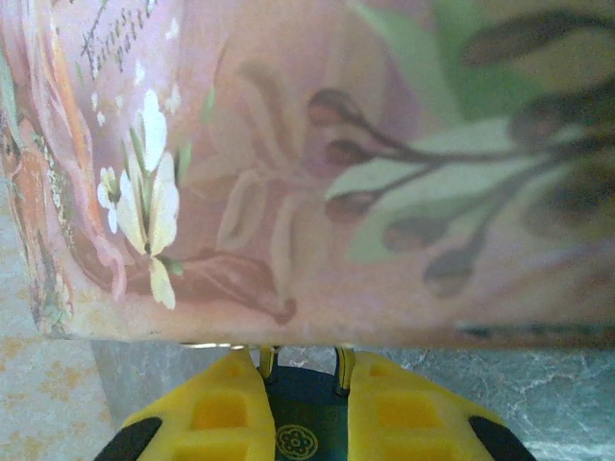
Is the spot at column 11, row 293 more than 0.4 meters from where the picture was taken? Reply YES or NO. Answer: YES.
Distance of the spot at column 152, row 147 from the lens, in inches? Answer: ~2.4 inches.
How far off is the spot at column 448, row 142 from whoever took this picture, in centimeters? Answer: ~4.1 centimeters.
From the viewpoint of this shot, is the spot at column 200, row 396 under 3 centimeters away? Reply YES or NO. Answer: NO.
